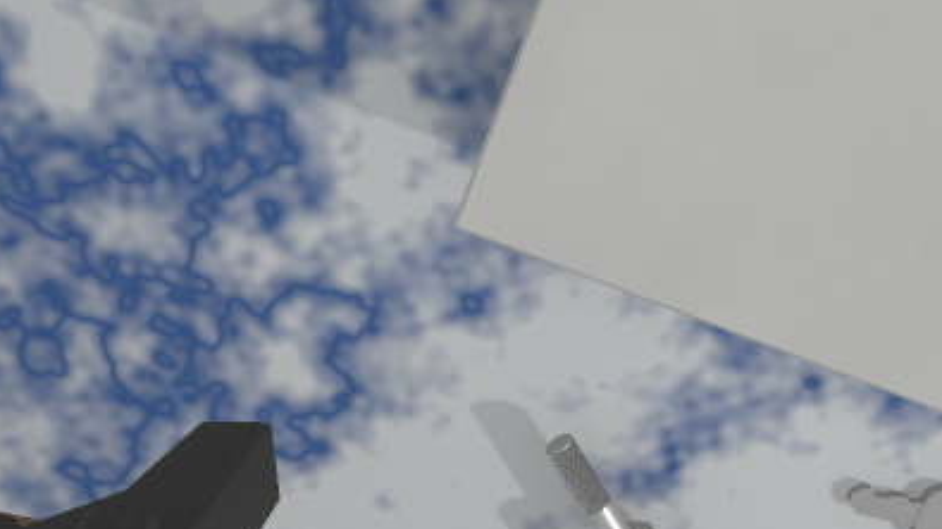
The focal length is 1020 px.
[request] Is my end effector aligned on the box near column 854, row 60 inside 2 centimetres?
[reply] No
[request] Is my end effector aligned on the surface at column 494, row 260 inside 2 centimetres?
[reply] No
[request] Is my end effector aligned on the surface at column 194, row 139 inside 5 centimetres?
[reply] No
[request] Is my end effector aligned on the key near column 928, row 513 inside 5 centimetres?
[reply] No
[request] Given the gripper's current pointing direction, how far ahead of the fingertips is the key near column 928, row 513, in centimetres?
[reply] 12.6
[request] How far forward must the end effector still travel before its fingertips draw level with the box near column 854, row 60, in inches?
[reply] 2.6
